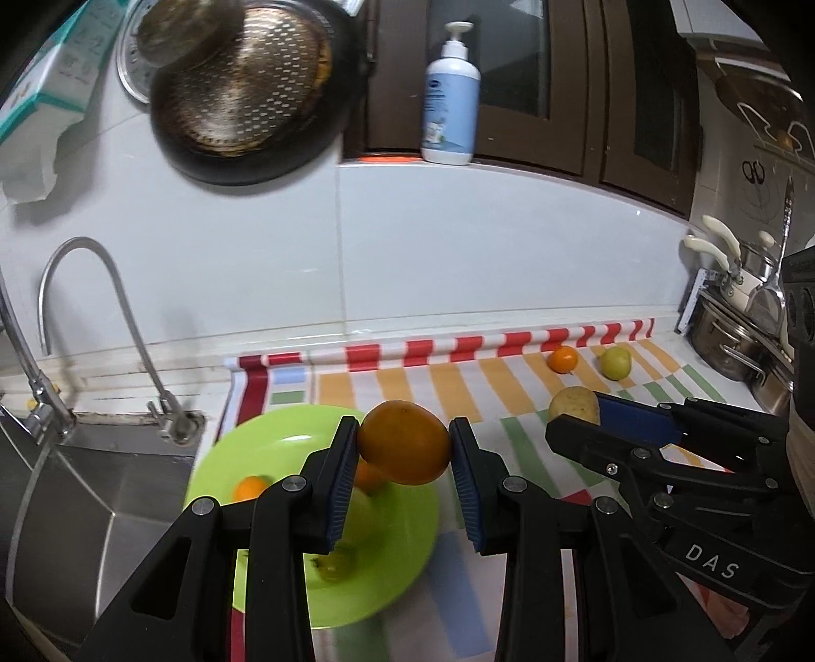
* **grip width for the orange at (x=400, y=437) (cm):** 3.6
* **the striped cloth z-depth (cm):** 38.1
